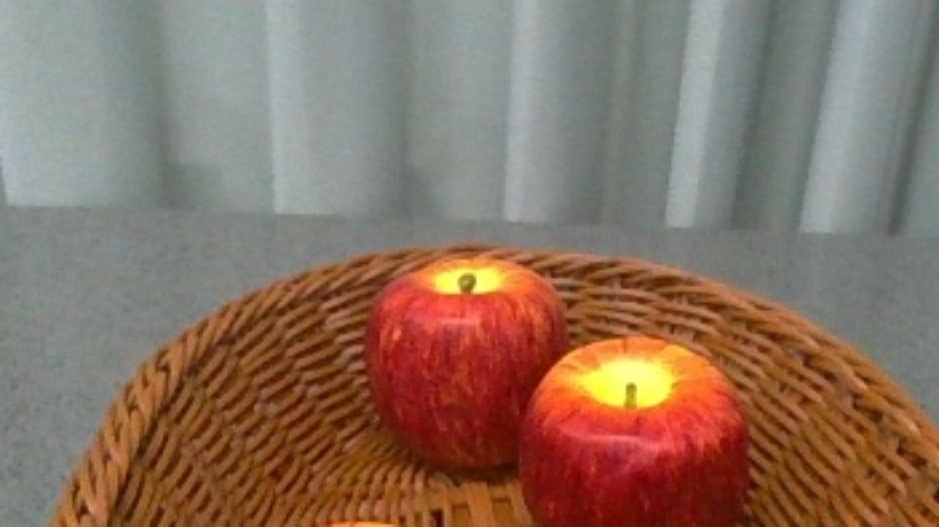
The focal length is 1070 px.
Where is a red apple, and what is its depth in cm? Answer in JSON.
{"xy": [464, 333], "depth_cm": 34.5}
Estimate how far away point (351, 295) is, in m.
0.407
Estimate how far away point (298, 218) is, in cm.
66.5
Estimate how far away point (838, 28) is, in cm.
61.5
